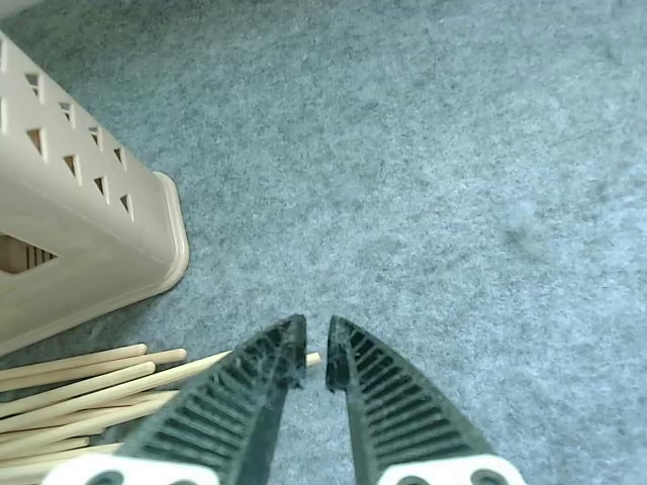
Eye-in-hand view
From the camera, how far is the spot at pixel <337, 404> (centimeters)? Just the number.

19.2

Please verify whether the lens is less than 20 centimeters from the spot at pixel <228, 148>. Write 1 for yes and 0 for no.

0

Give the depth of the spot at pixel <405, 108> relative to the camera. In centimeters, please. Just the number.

24.1

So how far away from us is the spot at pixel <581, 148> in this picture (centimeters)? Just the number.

21.1

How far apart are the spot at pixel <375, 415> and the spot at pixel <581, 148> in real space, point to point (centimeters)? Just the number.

17.8

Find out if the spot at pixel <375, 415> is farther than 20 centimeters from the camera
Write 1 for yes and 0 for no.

0

